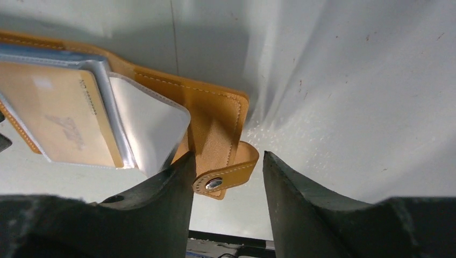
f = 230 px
Suppose the wallet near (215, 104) and the gold credit card near (51, 94) swapped spots. In the image, which side of the wallet would the gold credit card near (51, 94) then be on: right or left? right
Would sliding the gold credit card near (51, 94) rightward in the image start closing the horizontal gap to the wallet? yes
